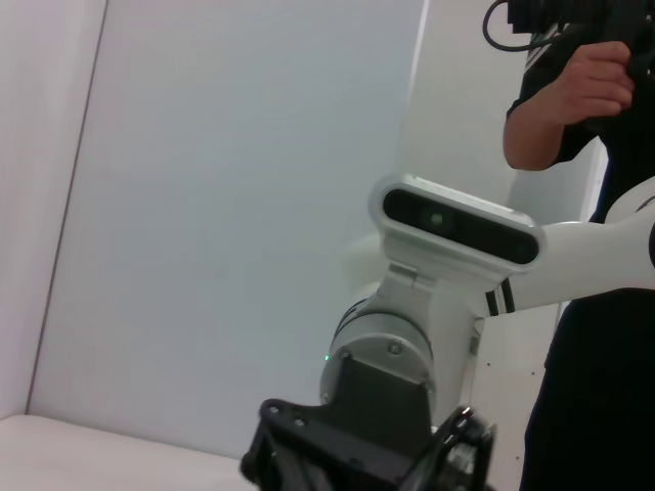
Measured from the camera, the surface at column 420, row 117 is 171.5 cm away.
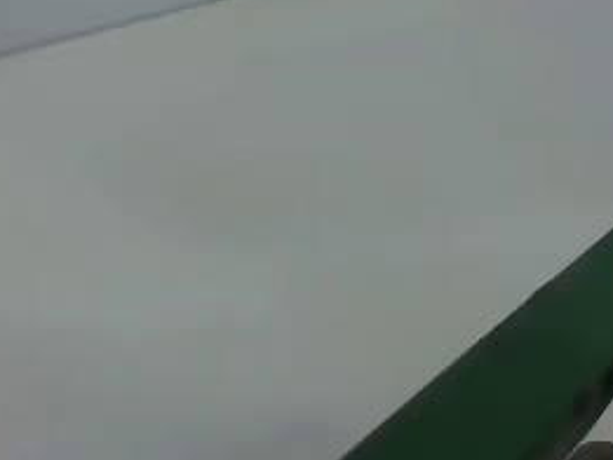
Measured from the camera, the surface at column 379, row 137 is 49.2 cm away.
